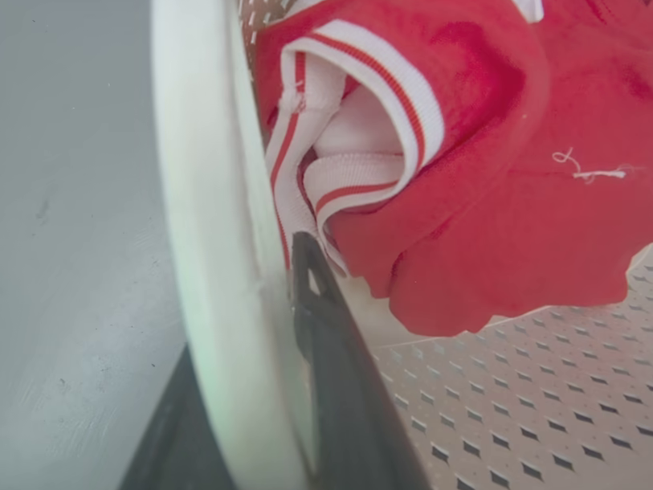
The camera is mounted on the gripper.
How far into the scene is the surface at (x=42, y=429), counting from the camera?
roughly 22.0 cm
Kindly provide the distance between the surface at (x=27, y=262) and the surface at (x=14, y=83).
roughly 13.8 cm
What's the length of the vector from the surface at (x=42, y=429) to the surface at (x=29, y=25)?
roughly 27.5 cm
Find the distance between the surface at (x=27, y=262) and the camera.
roughly 22.6 cm
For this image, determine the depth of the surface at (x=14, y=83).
roughly 25.3 cm
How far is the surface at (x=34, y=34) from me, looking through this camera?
roughly 25.1 cm
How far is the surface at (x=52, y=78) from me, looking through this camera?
roughly 25.9 cm
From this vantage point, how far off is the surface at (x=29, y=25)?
roughly 24.9 cm
